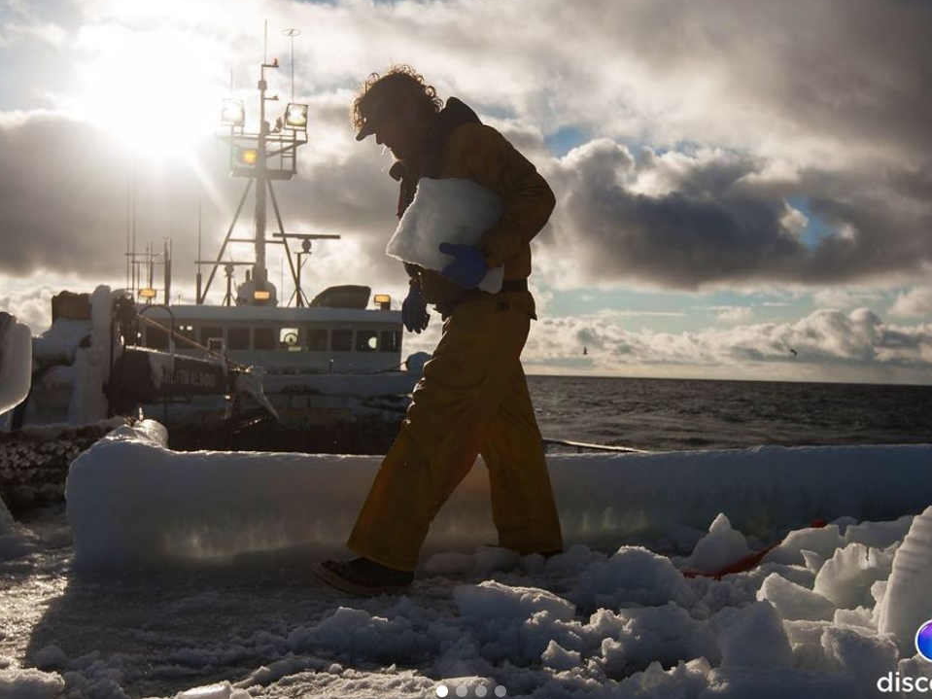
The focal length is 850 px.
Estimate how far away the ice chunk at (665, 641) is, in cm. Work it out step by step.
Edge pixels: (600, 651), (712, 631)
Actual size ≈ 23.9 cm
Apparent size = sqrt((712 - 600)^2 + (651 - 631)^2) = 114 px
Distance = focal length * actual size / apparent size = 850 * 23.9 / 114 = 178.2 cm
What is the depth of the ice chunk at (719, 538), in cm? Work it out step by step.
Edge pixels: (686, 569), (746, 538)
Actual size ≈ 22.4 cm
Apparent size = sqrt((746 - 686)^2 + (569 - 538)^2) = 68 px
Distance = focal length * actual size / apparent size = 850 * 22.4 / 68 = 280.0 cm
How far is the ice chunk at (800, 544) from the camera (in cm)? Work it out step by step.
Edge pixels: (765, 556), (840, 543)
Actual size ≈ 23.9 cm
Apparent size = sqrt((840 - 765)^2 + (556 - 543)^2) = 76 px
Distance = focal length * actual size / apparent size = 850 * 23.9 / 76 = 267.3 cm
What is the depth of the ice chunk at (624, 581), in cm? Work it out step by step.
Edge pixels: (572, 593), (689, 587)
Actual size ≈ 32.5 cm
Apparent size = sqrt((689 - 572)^2 + (593 - 587)^2) = 117 px
Distance = focal length * actual size / apparent size = 850 * 32.5 / 117 = 236.1 cm
